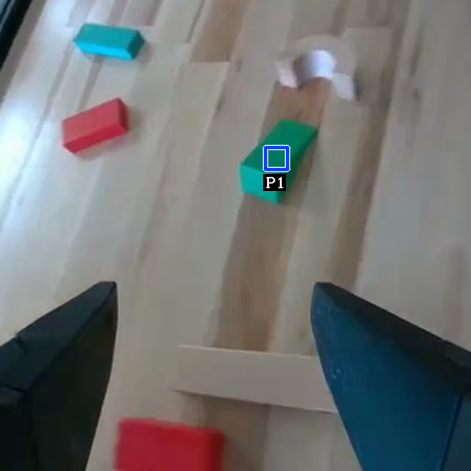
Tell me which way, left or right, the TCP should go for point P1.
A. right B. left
A

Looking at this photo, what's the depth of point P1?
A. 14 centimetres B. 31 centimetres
B

